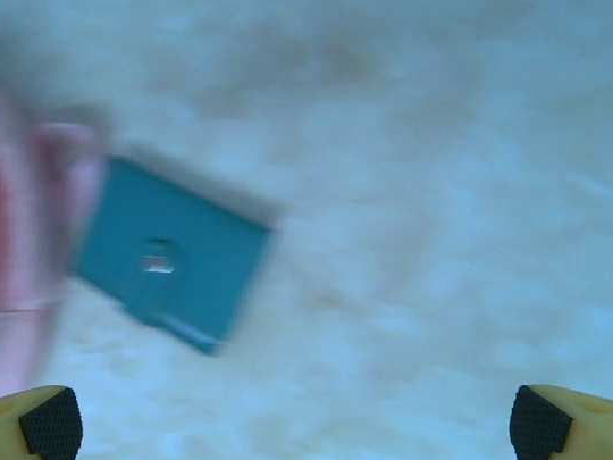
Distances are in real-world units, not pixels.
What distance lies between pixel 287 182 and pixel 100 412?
0.18 metres

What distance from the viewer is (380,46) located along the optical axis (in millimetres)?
254

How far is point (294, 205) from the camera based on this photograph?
0.25m

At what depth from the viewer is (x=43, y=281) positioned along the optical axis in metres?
0.27

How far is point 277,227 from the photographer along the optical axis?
0.25m

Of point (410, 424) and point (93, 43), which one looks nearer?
point (410, 424)

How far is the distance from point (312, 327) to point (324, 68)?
147 millimetres

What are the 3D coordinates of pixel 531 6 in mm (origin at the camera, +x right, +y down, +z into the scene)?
(121, -121, 244)

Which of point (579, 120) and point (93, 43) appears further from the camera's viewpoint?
point (93, 43)

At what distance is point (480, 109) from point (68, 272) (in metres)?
0.26

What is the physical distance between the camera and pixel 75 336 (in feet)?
0.87

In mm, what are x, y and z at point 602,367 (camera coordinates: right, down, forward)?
(148, 69, 224)

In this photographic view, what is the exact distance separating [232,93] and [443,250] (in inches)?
5.92

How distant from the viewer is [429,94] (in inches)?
9.77

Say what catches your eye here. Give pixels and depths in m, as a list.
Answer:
- teal pouch (171, 256): 0.243 m

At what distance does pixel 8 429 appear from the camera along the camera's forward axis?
0.230ft

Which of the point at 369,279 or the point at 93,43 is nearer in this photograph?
the point at 369,279

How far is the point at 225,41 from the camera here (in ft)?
0.88
